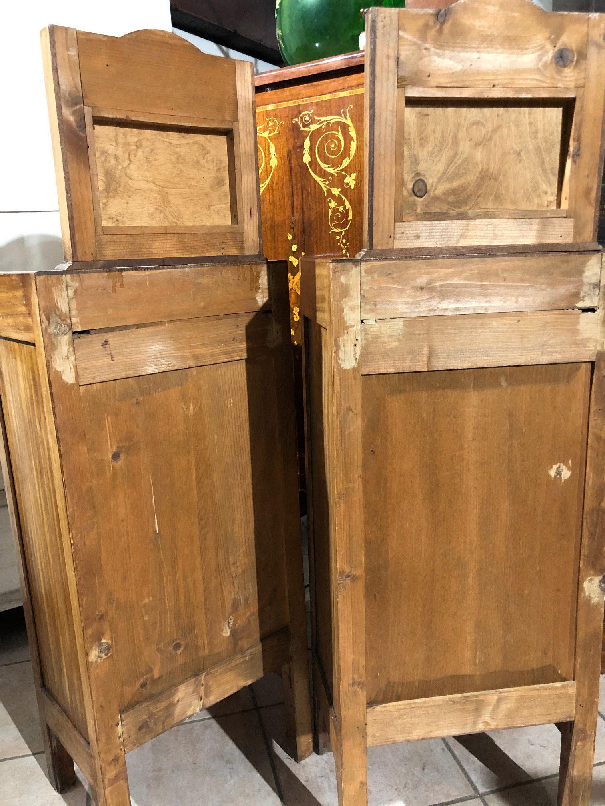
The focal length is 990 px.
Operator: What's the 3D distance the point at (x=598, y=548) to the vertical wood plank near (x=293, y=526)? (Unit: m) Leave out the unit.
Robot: 0.49
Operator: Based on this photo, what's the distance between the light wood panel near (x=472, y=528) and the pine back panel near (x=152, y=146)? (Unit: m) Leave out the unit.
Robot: 0.73
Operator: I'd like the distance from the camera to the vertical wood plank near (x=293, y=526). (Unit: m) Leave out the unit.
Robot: 1.65
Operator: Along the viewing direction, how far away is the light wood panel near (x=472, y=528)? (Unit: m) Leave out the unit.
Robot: 1.42
